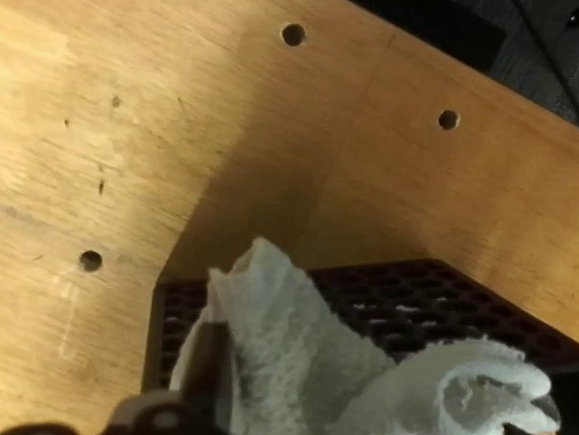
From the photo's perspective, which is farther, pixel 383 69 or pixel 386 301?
pixel 383 69

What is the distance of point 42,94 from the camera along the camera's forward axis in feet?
0.971

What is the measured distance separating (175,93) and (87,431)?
16.0cm

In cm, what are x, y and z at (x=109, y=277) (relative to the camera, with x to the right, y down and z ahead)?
(-8.0, 2.7, 31.3)

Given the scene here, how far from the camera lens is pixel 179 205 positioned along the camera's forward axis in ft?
1.025

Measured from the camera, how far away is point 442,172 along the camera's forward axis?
1.077 ft

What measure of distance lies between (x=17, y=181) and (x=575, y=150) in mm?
255

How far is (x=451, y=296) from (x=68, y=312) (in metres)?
0.167

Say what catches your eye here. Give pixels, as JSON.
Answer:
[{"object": "pale towel", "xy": [344, 391]}]

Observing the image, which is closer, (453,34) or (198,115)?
(198,115)

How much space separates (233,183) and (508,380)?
167 millimetres

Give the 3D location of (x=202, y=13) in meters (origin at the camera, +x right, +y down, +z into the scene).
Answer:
(-0.037, -0.085, 0.300)

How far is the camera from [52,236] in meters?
0.306

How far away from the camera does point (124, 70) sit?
0.299m

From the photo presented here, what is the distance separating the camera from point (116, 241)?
31.1 centimetres

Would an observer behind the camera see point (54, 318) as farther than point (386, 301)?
Yes

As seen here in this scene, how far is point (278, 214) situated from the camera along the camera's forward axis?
0.320 meters

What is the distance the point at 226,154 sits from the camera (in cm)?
31.2
